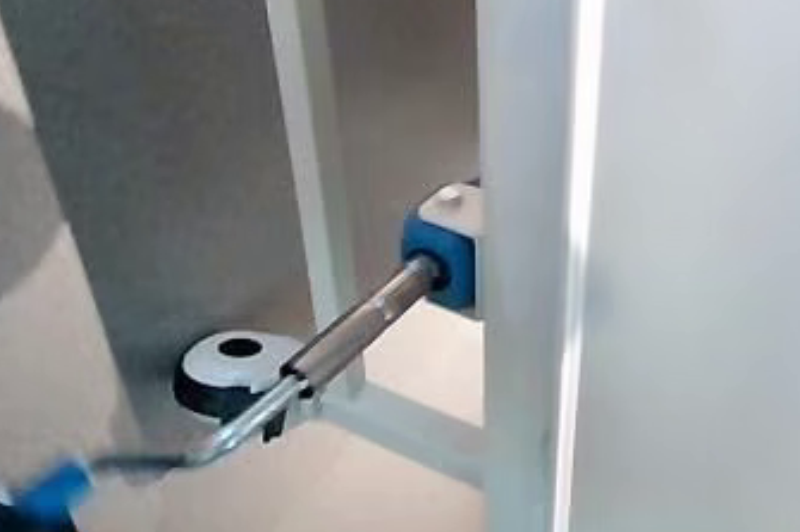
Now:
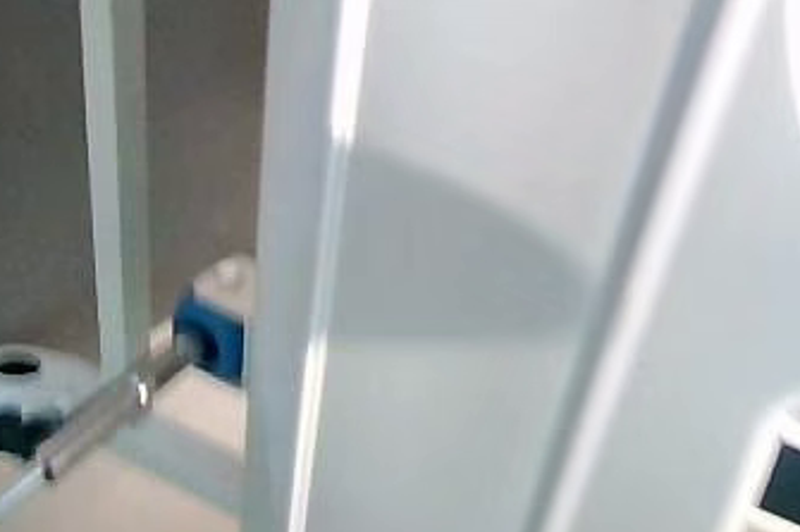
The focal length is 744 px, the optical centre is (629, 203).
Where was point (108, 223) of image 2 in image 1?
[310, 191]
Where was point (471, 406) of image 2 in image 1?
[760, 256]
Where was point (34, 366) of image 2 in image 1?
[256, 347]
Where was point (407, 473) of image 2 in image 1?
[686, 350]
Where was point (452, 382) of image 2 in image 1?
[735, 232]
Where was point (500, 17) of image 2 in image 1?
out of view
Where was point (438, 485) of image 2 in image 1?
[724, 357]
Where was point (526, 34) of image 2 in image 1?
out of view
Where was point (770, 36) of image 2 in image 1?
out of view
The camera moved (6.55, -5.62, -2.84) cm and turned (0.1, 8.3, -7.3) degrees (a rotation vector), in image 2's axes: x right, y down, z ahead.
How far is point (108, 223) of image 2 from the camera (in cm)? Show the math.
In image 1: (310, 191)
Lens distortion: small
With the camera's turn undone = (310, 191) rotated by (-0.1, -8.3, 7.3) degrees = (178, 141)
Disparity in y = 141 - 223 = -82 px
Pixels from centre = 141 - 203 = -62 px
Depth = (focal length × move down - pixels from centre × move ahead) / disparity = (744 × (-5.62) - (-62) × (-2.84)) / (-82) = (-4181.28 - 176.08) / (-82) = -4357.36 / (-82) = 53.1 cm
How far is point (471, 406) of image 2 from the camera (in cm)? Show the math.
In image 1: (760, 256)
Lens distortion: small
With the camera's turn undone = (760, 256) rotated by (-0.1, -8.3, 7.3) degrees = (643, 266)
Disparity in x = 643 - 471 = 172 px
Pixels from centre = 643 - 629 = 14 px
Depth = (focal length × move right - pixels from centre × move ahead) / disparity = (744 × 6.55 - 14 × (-2.84)) / 172 = (4873.2 - (-39.76)) / 172 = 4912.96 / 172 = 28.6 cm
